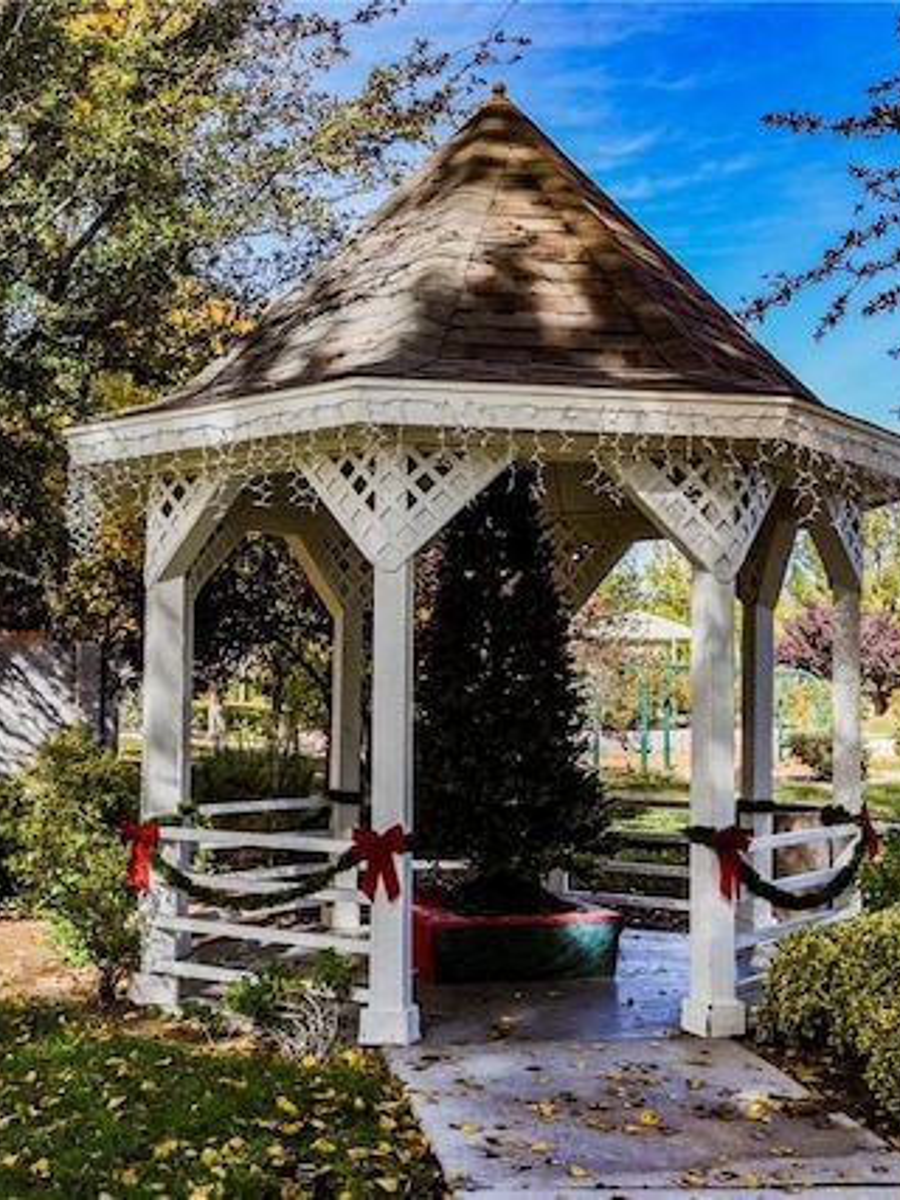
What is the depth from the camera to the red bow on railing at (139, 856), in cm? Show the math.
Opposite edges: (141, 821), (143, 891)
Physical span parallel to the image plane ≈ 36.9 cm
Apparent span = √((143 - 141)² + (891 - 821)²) = 70 px
Focal length ≈ 1390 px
Depth = focal length × physical span / apparent span = 1390 × 36.9 / 70 = 732.7 cm
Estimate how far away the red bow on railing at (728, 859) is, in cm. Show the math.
Opposite edges: (737, 826), (724, 898)
Physical span parallel to the image plane ≈ 35.6 cm
Apparent span = √((737 - 724)² + (898 - 826)²) = 73 px
Depth = focal length × physical span / apparent span = 1390 × 35.6 / 73 = 677.9 cm
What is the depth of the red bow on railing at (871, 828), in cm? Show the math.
Opposite edges: (863, 802), (874, 860)
Physical span parallel to the image plane ≈ 34.2 cm
Apparent span = √((874 - 863)² + (860 - 802)²) = 59 px
Depth = focal length × physical span / apparent span = 1390 × 34.2 / 59 = 805.7 cm
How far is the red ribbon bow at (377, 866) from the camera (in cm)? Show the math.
Opposite edges: (391, 826), (391, 900)
Physical span parallel to the image plane ≈ 34.4 cm
Apparent span = 900 - 826 = 74 px
Depth = focal length × physical span / apparent span = 1390 × 34.4 / 74 = 646.2 cm
